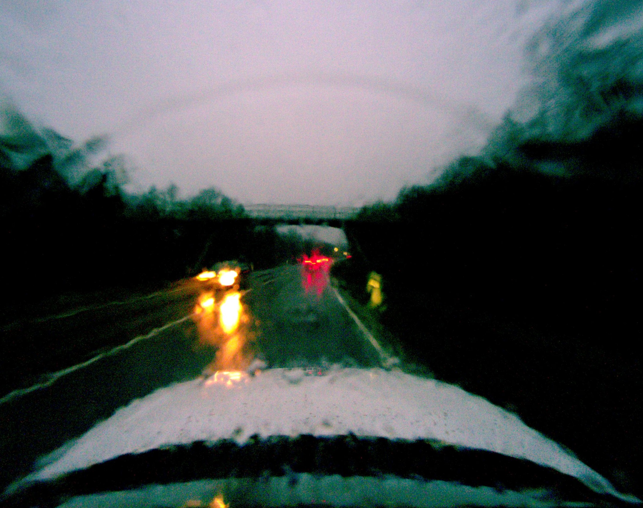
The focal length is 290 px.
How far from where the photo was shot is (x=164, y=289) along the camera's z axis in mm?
15373

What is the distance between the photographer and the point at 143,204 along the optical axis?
23647mm

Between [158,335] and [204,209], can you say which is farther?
[204,209]

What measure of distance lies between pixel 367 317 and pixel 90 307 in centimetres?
914

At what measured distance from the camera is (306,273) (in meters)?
34.2

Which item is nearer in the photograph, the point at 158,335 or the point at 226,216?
the point at 158,335

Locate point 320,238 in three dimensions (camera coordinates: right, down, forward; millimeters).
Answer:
(-217, -2541, 47812)

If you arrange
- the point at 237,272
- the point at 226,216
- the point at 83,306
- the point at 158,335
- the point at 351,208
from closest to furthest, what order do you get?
the point at 158,335 → the point at 83,306 → the point at 237,272 → the point at 226,216 → the point at 351,208

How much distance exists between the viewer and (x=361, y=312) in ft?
28.1

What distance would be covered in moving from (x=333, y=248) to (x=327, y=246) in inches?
36.9

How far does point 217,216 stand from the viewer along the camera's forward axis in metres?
26.3

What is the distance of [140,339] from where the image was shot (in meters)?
5.41

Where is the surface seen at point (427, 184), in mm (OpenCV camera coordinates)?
(5772, -3750, 16536)

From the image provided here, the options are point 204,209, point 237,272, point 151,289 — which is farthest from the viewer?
point 204,209

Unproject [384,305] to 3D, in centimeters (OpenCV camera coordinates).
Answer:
(192, 159, 917)

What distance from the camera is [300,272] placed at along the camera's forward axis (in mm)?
33982

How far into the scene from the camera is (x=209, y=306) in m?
9.10

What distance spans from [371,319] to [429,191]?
449 inches

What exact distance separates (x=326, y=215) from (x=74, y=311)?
24.8 metres

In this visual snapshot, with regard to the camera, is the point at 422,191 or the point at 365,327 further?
the point at 422,191

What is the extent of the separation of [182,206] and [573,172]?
83.8 ft

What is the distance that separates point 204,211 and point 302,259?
12.0 meters

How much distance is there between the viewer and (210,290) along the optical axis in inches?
610
